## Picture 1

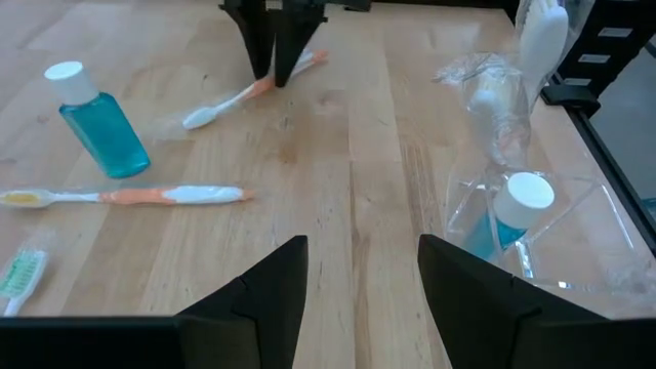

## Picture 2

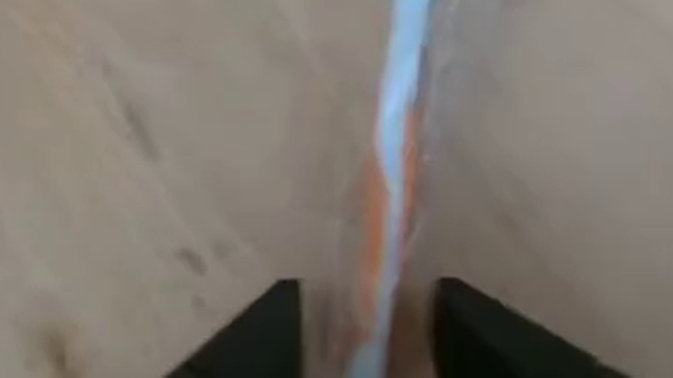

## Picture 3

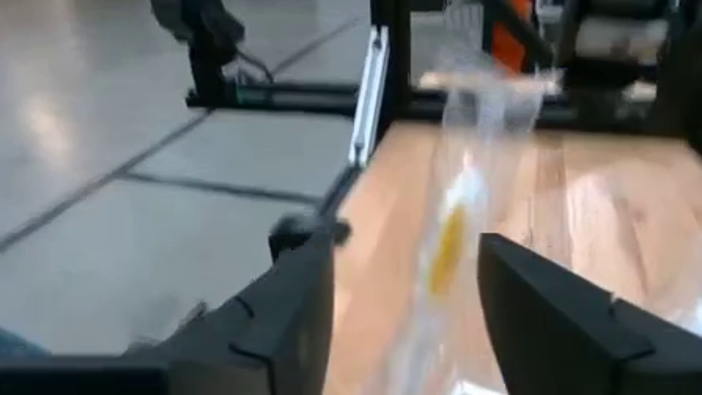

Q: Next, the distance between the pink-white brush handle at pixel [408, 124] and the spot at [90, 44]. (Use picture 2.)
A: 60mm.
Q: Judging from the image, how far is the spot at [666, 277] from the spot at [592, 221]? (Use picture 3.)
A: 71mm.
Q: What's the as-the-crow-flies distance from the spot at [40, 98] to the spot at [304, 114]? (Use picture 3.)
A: 3457mm.
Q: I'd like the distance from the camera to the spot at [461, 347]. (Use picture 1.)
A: 78mm.
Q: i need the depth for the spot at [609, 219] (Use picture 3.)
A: 393mm.
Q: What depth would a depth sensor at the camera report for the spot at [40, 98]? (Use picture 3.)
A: 3367mm.
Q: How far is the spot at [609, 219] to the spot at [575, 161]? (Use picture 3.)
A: 100mm.
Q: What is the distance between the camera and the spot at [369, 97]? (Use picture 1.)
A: 350mm.
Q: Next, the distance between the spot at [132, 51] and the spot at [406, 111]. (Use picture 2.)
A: 50mm.
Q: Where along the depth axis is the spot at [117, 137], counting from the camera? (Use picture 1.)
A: 246mm.
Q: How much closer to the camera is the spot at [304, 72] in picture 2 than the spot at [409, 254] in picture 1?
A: 131mm.
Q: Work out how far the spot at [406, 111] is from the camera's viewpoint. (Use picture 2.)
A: 112mm.
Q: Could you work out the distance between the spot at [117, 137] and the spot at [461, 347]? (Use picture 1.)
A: 264mm.
